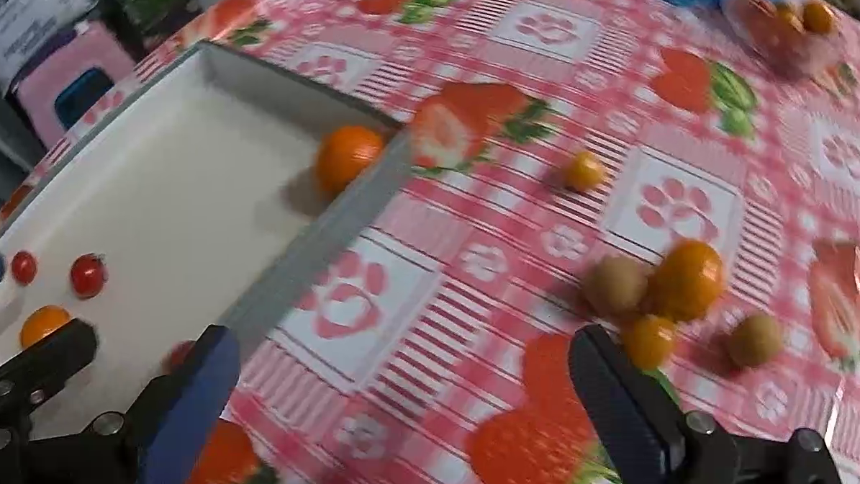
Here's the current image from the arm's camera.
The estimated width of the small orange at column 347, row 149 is 0.035 metres.
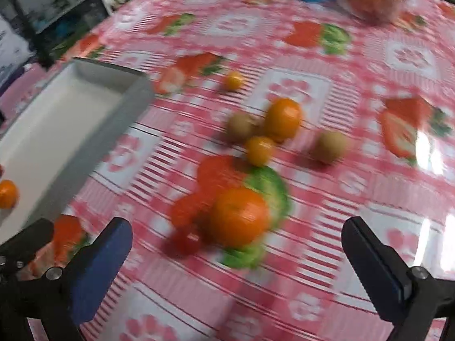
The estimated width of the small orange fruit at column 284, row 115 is 0.027 metres.
